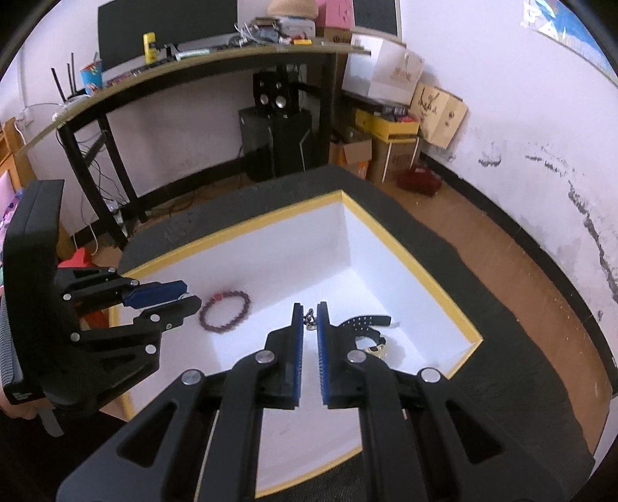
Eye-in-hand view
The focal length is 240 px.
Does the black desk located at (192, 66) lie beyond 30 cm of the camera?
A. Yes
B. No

A

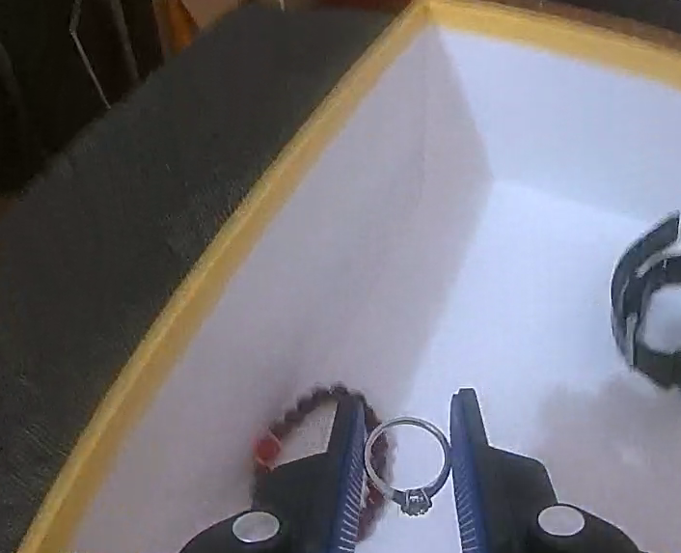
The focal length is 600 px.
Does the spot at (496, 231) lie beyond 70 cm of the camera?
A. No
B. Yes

A

